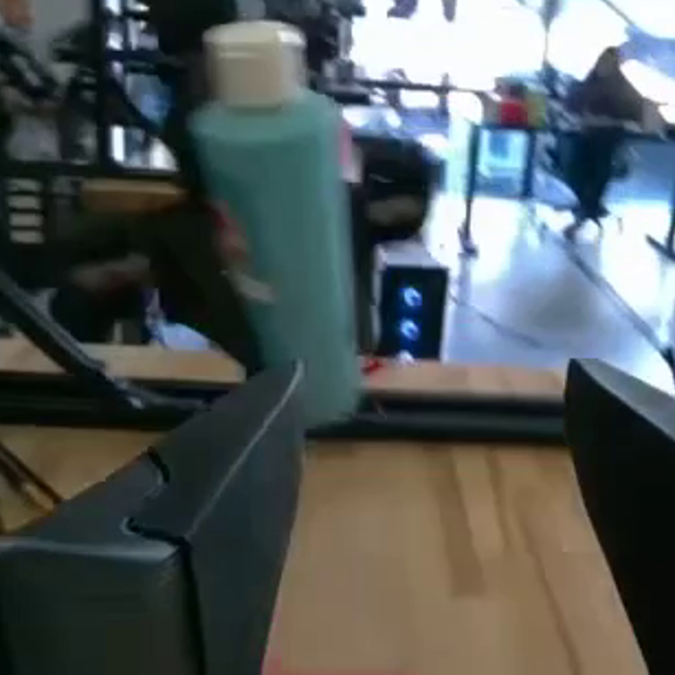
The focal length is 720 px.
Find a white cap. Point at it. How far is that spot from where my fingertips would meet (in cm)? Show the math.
Where the fingertips would meet: at (452, 396), depth ≈ 10.9 cm
White cap: at (251, 47), depth ≈ 28.4 cm
Ahead = object depth − fingertip depth = 28.4 − 10.9 = 17.5 cm
Right of the fingertips ≈ -6.3 cm
Down from the fingertips ≈ -10.8 cm
Straight-line distance = √(ahead² + right² + down²) = √(17.5² + (-6.3)² + (-10.8)²) = 21.5 cm
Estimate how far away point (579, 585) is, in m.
0.524
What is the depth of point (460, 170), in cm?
451.8
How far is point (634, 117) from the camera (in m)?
4.281
